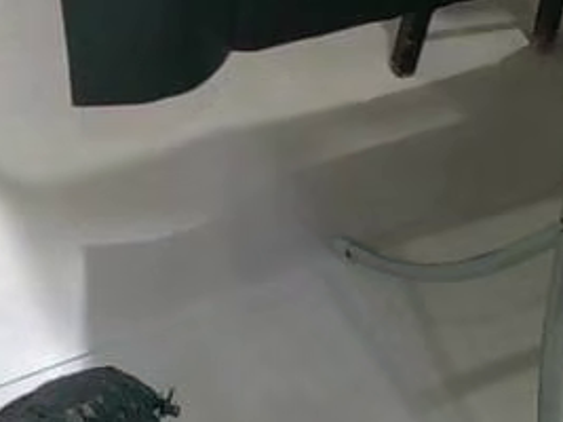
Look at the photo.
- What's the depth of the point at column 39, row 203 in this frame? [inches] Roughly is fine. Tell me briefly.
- Around 41in.
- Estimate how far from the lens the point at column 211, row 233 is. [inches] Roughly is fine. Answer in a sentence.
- The point at column 211, row 233 sits about 41in away.
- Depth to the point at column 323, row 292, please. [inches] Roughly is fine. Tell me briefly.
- Maybe 39in.
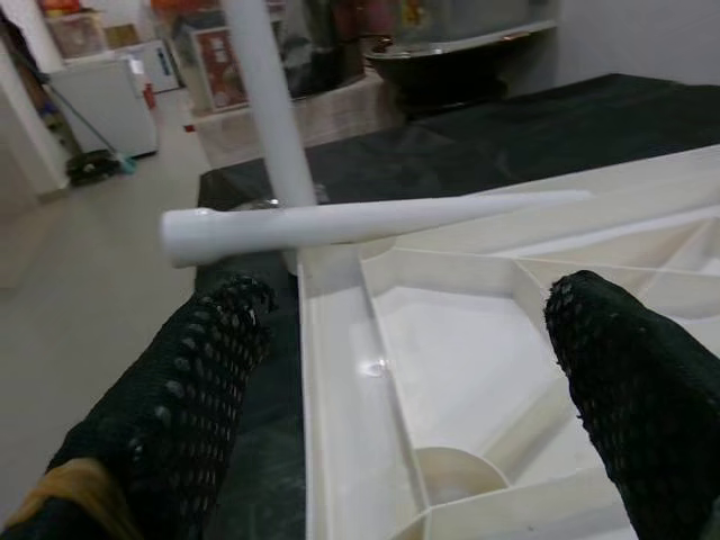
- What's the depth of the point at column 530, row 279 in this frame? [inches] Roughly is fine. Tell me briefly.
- Around 12in.
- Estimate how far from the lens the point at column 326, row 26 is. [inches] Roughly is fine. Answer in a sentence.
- The point at column 326, row 26 sits about 48in away.
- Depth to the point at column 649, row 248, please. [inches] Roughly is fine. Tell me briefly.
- Maybe 14in.
